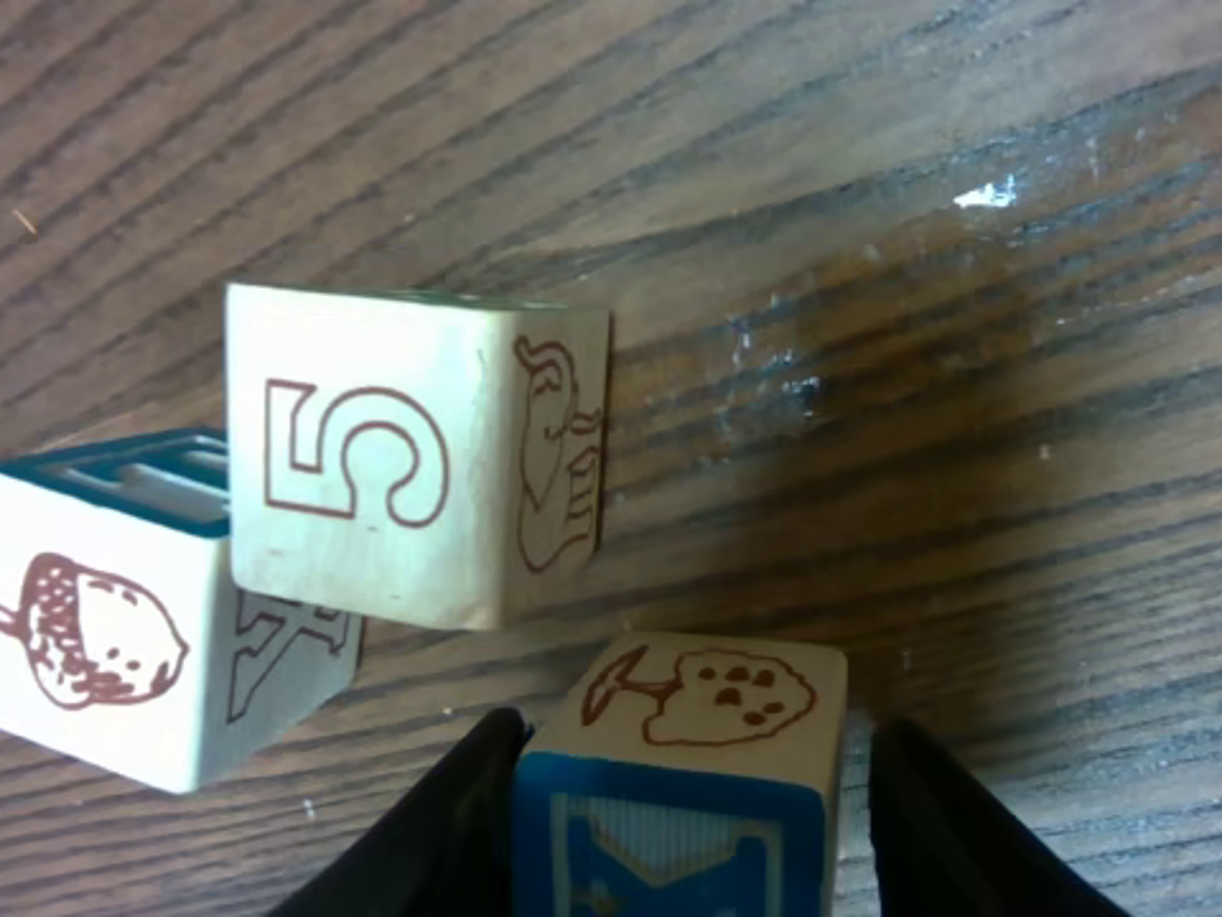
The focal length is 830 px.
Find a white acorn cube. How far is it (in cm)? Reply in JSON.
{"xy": [151, 671], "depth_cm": 8.7}
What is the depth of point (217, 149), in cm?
10.8
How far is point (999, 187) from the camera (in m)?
0.090
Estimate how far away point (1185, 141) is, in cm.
8.6
